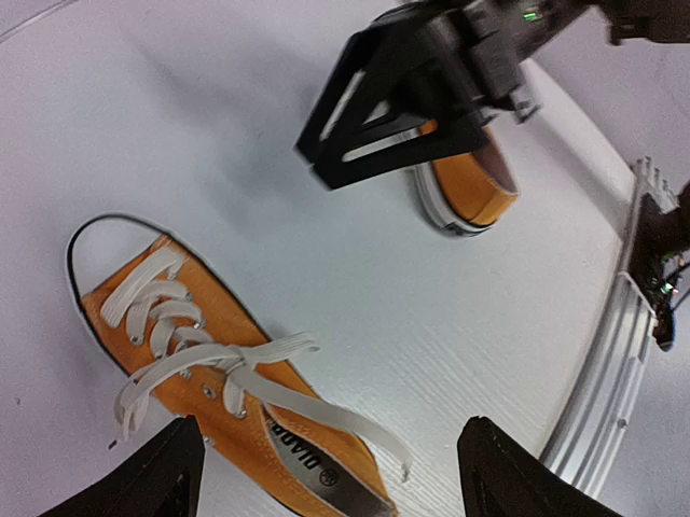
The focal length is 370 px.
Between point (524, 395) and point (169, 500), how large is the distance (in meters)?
0.295

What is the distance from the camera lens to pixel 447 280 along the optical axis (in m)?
0.292

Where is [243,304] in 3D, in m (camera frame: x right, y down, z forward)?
(-0.061, 0.035, 0.236)

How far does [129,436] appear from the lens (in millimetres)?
188

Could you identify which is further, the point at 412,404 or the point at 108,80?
the point at 108,80

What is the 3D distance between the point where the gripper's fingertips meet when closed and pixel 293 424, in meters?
0.089

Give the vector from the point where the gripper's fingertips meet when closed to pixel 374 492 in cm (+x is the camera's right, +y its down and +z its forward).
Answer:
(2.0, 7.7, 7.3)

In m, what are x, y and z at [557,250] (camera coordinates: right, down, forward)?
(0.239, -0.002, 0.346)

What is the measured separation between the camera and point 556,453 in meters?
0.253

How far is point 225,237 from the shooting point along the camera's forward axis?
254mm

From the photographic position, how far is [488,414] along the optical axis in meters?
0.260

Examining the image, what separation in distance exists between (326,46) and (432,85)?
0.264 metres

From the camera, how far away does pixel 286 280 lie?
0.255 meters

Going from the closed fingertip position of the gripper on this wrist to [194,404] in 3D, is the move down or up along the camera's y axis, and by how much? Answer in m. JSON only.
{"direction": "down", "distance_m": 0.028}

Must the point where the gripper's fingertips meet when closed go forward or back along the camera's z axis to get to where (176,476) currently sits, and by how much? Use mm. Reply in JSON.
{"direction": "back", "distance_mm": 22}

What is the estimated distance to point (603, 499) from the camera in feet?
0.799

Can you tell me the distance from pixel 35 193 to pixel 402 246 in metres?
0.303

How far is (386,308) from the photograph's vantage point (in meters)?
0.269

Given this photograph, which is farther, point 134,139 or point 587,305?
point 587,305

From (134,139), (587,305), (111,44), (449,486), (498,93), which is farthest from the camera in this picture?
(587,305)

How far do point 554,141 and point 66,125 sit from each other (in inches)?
21.89

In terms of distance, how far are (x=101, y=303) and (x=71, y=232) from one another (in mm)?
90

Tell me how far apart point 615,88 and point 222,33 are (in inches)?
23.51

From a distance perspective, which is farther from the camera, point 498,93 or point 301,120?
point 301,120

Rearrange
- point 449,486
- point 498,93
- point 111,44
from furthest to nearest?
point 111,44, point 449,486, point 498,93

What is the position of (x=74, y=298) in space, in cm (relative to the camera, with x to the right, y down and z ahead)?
(-17.9, 3.2, 20.7)

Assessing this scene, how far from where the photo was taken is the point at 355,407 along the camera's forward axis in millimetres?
237
